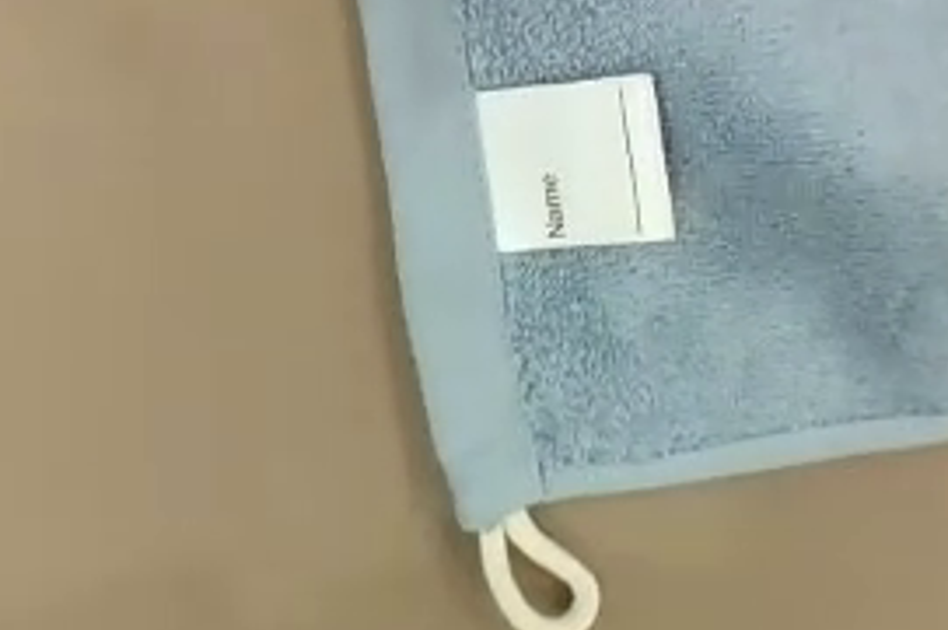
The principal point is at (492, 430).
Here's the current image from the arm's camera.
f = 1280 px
position of the small white label wrt camera, x right, y down, z forward, units meters?
=> (0.014, -0.052, 0.237)
